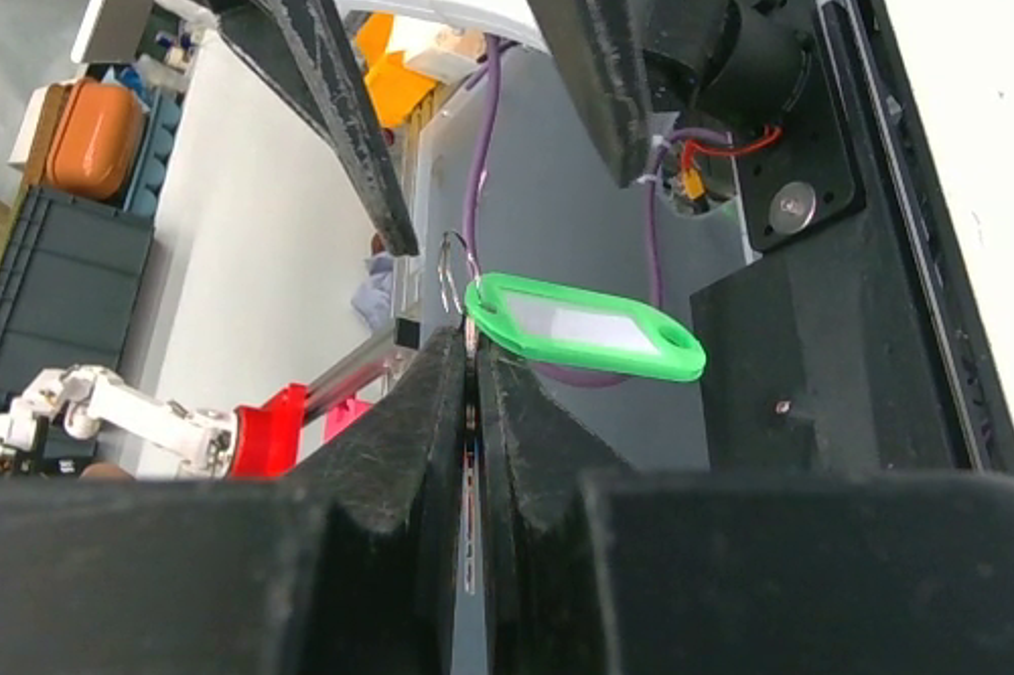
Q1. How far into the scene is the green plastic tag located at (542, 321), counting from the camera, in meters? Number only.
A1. 0.137

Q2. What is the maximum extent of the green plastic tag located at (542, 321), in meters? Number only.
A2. 0.044

